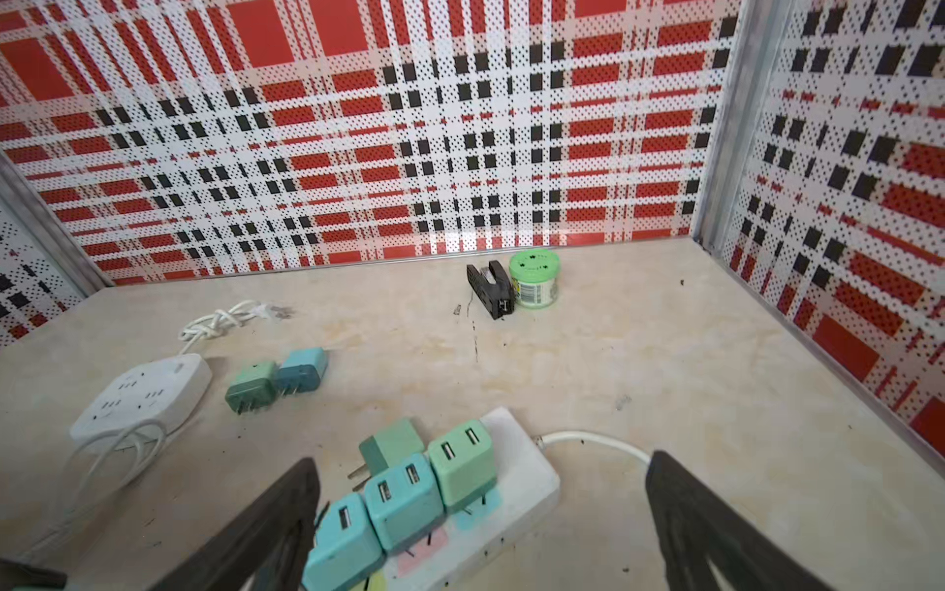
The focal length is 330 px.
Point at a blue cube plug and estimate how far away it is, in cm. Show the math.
Location: (300, 374)
Opposite edges: (298, 349), (303, 391)
Apparent span = √((303 - 298)² + (391 - 349)²) = 42 px
Real span ≈ 4.7 cm
Depth = focal length · real span / apparent span = 330 · 4.7 / 42 = 36.9 cm
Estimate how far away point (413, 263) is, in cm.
59.2
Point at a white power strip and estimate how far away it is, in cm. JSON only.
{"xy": [477, 532], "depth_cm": 21.5}
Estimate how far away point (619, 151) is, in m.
0.542
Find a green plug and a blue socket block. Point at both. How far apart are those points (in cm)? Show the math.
Green plug: pixel (251, 392), depth ≈ 35.3 cm
Blue socket block: pixel (401, 493), depth ≈ 19.6 cm
Offset in the image plane ≈ 19.8 cm
Depth offset = 35.3 - 19.6 = 15.7 cm
Distance = √(offset in the image plane² + depth offset²) = √(19.8² + 15.7²) = 25.3 cm
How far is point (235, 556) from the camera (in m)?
0.063
